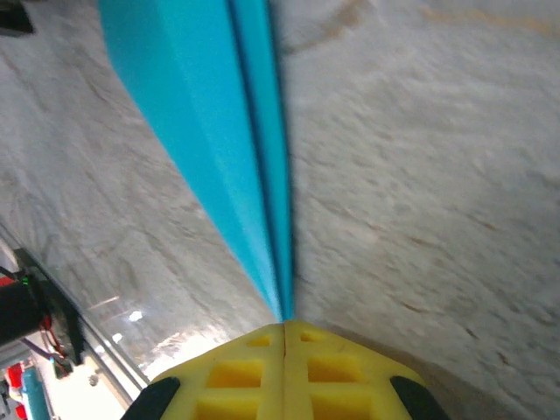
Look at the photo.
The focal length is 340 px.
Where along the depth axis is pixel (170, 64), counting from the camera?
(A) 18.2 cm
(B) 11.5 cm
B
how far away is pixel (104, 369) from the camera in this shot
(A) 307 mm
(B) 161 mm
A
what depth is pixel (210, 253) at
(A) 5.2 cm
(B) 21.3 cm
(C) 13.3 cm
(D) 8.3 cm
C
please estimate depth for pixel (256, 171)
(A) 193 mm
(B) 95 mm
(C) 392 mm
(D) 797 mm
B
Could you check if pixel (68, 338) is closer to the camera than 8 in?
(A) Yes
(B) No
B
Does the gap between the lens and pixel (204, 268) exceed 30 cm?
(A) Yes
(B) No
B
